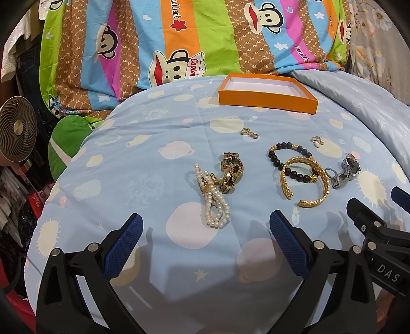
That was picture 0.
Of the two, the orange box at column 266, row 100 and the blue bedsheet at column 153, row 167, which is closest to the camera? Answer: The blue bedsheet
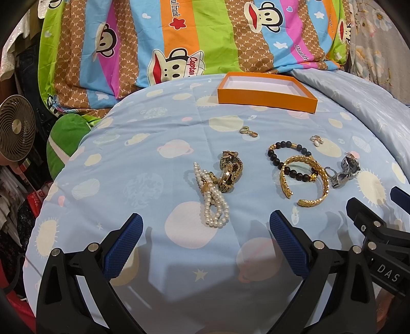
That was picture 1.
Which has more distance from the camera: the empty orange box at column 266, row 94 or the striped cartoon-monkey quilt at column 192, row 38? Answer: The striped cartoon-monkey quilt
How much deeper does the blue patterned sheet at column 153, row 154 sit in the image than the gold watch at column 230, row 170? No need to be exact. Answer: 56 mm
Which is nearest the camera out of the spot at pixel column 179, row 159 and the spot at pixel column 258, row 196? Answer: The spot at pixel column 258, row 196
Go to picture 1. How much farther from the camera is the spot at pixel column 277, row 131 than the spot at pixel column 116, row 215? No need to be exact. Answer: 72 mm
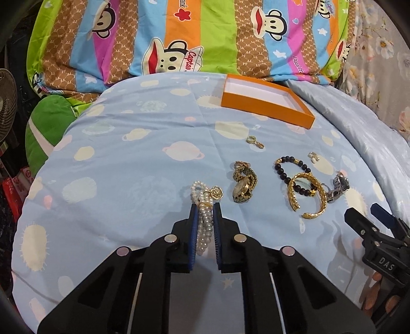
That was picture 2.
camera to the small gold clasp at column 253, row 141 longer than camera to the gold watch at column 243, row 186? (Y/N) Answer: Y
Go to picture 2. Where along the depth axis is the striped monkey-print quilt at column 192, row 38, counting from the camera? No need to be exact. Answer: 434 mm
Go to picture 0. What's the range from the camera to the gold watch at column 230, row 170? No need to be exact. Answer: 153 mm
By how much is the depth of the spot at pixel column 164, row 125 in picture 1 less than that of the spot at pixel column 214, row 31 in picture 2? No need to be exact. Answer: 175 mm
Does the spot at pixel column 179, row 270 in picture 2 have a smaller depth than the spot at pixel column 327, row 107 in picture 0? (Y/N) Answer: Y
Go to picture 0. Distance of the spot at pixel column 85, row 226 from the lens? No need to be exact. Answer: 134 mm
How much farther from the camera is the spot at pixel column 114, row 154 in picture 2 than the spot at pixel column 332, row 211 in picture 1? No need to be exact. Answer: 70 mm
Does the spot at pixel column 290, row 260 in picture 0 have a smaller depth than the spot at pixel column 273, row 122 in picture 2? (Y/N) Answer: Y
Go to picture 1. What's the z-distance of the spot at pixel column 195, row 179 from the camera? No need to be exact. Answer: 167 mm
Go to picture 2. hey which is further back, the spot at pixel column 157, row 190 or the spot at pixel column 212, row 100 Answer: The spot at pixel column 212, row 100
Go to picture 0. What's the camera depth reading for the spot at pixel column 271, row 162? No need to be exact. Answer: 175 mm
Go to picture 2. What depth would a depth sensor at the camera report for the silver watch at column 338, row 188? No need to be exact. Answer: 164 mm
